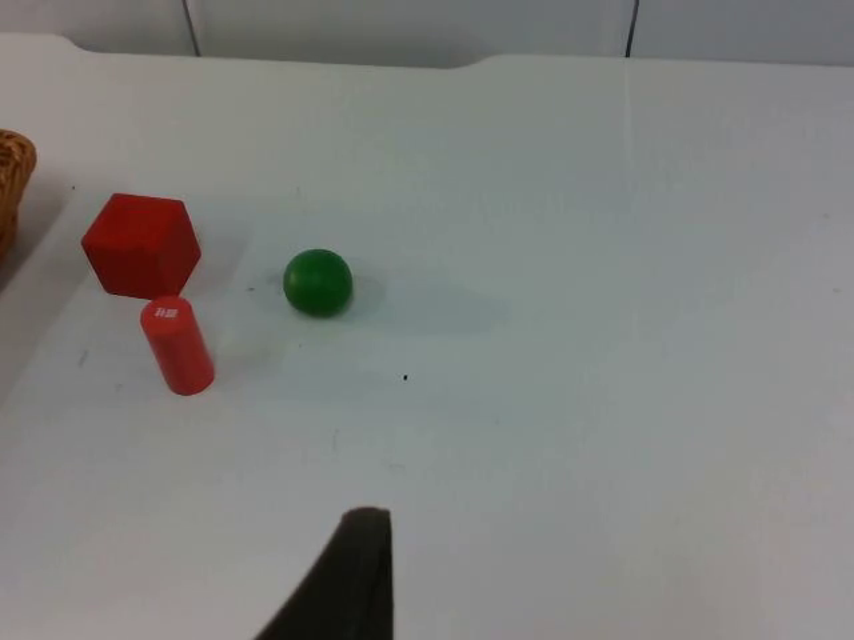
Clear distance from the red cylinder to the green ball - 61mm
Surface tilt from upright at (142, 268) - 3 degrees
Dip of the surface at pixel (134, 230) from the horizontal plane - 2 degrees
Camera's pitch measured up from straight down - 43 degrees
